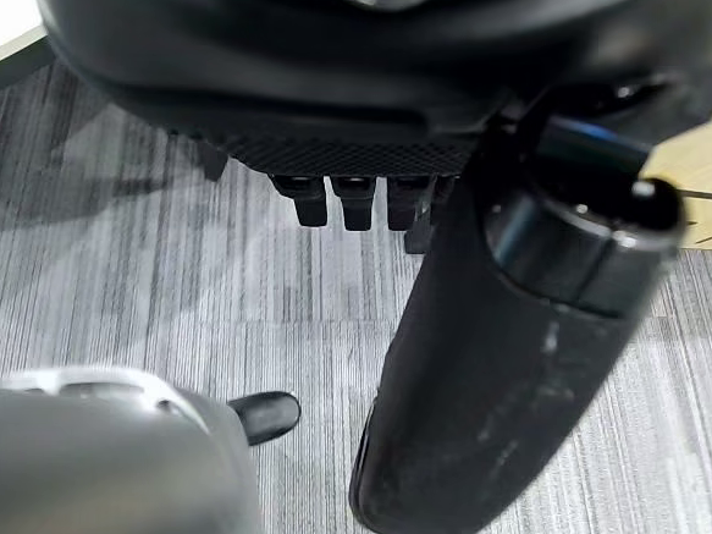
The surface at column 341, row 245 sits 0.67 m from the camera.
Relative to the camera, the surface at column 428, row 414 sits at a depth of 0.06 m.
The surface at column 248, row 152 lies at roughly 0.08 m from the camera.
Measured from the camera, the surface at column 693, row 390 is 0.71 m away.
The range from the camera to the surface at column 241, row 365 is 0.59 m.
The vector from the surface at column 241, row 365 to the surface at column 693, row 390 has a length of 0.90 m.
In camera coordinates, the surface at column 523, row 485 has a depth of 0.07 m.
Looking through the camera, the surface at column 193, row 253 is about 0.63 m away.
